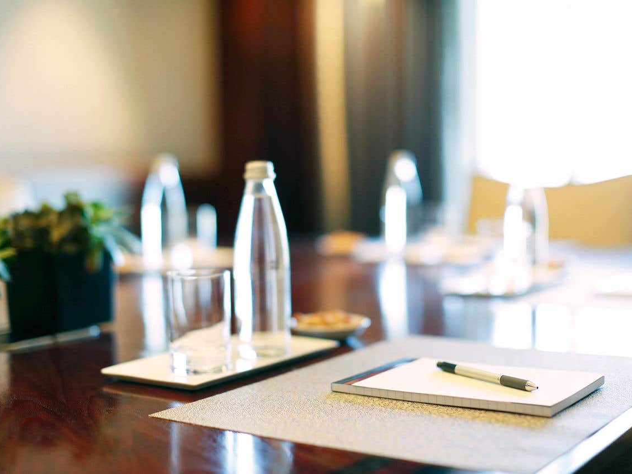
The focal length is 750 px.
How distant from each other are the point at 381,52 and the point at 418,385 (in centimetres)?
385

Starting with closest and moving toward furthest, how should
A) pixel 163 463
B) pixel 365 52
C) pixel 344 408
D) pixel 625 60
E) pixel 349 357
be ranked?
pixel 163 463 → pixel 344 408 → pixel 349 357 → pixel 625 60 → pixel 365 52

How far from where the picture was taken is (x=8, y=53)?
12.5 ft

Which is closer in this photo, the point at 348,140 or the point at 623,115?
the point at 623,115

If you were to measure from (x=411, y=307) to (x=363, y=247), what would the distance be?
0.96 m

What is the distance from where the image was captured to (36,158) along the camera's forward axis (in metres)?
3.96

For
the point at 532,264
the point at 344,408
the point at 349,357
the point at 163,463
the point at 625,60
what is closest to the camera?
the point at 163,463

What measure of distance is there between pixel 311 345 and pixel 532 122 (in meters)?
3.43

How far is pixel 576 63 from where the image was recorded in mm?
3897

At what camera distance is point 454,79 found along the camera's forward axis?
4.22 meters

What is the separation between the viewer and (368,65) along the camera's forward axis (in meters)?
4.45

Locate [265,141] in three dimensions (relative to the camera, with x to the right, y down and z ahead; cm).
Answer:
(-34, -63, 498)

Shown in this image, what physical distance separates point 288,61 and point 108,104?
47.0 inches

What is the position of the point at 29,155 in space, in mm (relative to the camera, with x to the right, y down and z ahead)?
(-1510, -431, 3936)

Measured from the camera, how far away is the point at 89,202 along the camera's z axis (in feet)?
3.84

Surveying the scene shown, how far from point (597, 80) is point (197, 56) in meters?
2.57

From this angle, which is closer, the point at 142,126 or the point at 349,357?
the point at 349,357

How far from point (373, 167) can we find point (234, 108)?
3.79 ft

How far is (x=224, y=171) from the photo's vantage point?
16.8ft

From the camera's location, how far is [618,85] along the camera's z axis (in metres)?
3.78

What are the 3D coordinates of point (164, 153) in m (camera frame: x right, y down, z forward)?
(-0.97, -0.54, 4.80)

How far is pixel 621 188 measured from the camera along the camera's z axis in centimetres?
267

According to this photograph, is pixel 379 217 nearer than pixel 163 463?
No
